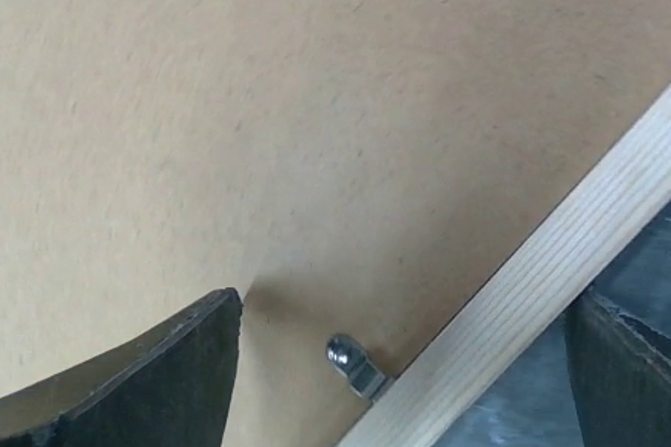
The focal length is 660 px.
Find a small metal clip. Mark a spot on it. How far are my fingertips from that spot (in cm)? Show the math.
Where the fingertips would meet: pixel (398, 303), depth ≈ 15.0 cm
Small metal clip: pixel (349, 356), depth ≈ 15.9 cm
Ahead = object depth - fingertip depth = 15.9 - 15.0 = 0.9 cm
Right of the fingertips ≈ -1.2 cm
Down from the fingertips ≈ 1.4 cm
Total distance = sqrt(ahead^2 + right^2 + down^2) = sqrt(0.9^2 + (-1.2)^2 + 1.4^2) = 2.1 cm
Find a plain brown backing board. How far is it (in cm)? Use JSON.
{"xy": [151, 82], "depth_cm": 16.6}
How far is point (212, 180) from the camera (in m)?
0.165
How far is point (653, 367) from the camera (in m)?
0.095
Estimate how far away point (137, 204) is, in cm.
16.8
